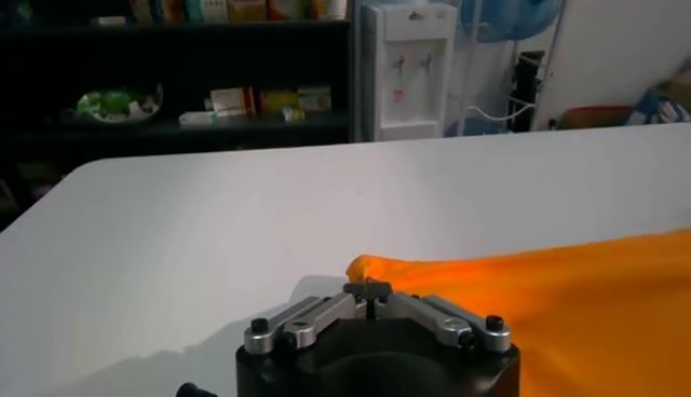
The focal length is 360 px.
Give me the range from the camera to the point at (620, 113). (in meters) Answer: 1.900 m.
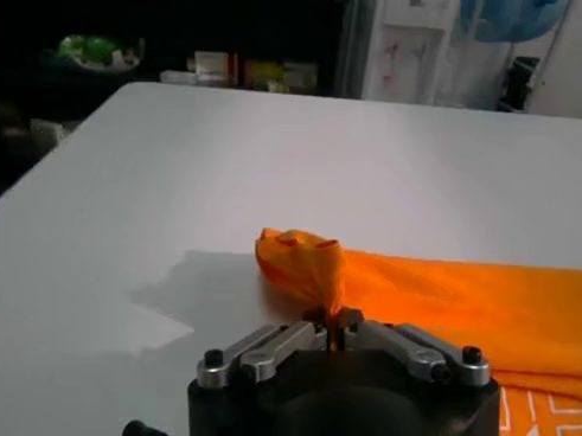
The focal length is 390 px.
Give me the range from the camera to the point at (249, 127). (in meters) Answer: 0.485 m.
